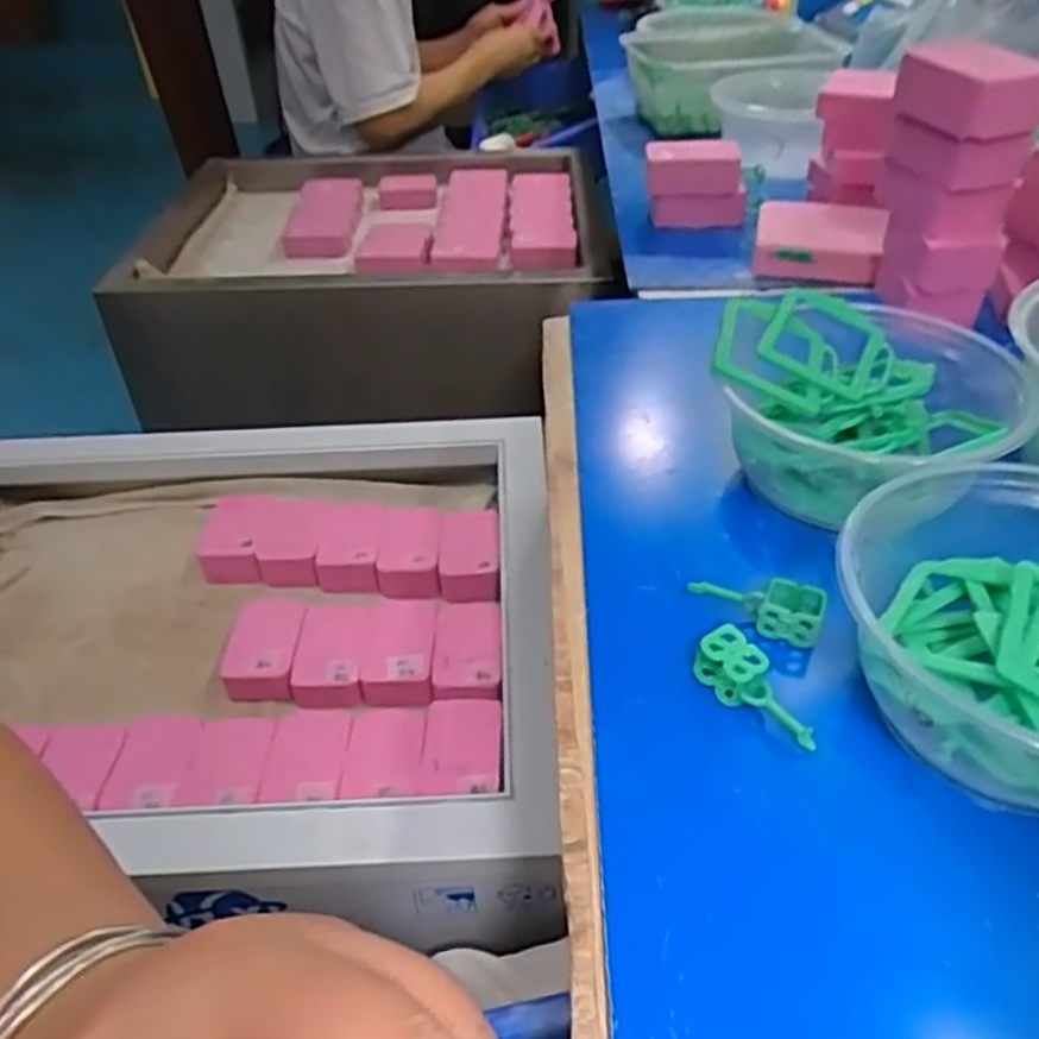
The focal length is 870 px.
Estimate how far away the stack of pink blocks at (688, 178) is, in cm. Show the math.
Opposite edges: (645, 184), (743, 184)
Actual span: about 7.7 cm
Span in pixels = 743 - 645 = 98 px
Distance = focal length * actual span / span in pixels = 870 * 7.7 / 98 = 68.4 cm
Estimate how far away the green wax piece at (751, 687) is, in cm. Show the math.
Opposite edges: (701, 637), (814, 750)
Actual span: about 5.8 cm
Span in pixels = sqrt((814 - 701)^2 + (750 - 637)^2) = 160 px
Distance = focal length * actual span / span in pixels = 870 * 5.8 / 160 = 31.5 cm
